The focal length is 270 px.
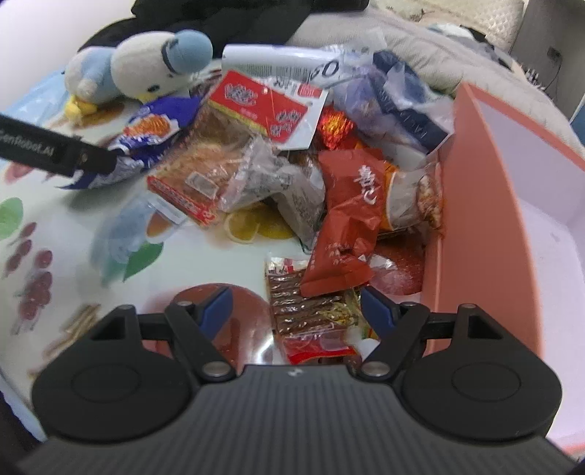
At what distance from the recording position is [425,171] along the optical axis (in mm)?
225

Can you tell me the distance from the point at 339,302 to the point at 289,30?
526 millimetres

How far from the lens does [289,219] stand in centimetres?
22.5

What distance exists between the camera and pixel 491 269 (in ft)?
0.38

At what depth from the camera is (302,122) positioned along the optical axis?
255 millimetres

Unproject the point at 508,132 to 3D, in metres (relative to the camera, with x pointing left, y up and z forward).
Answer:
(-0.267, 0.118, 0.249)

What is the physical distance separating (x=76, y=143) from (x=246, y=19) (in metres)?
0.48

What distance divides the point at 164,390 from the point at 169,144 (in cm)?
27.5

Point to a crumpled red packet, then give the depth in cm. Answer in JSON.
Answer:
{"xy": [347, 219], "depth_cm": 20.5}

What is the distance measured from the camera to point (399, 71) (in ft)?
0.84

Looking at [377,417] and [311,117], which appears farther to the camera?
[311,117]

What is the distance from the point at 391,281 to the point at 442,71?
504 mm

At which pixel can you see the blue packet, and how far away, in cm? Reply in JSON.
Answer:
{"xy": [146, 139], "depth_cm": 24.8}

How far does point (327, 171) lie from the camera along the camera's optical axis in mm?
233

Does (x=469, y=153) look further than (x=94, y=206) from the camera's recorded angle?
No

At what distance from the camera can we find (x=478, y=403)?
3.8 centimetres

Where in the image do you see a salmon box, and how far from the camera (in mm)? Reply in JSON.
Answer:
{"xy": [486, 219], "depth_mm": 135}

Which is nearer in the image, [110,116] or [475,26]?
[110,116]

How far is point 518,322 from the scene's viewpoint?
79mm

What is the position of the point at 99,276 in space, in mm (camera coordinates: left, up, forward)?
(162, -41, 179)
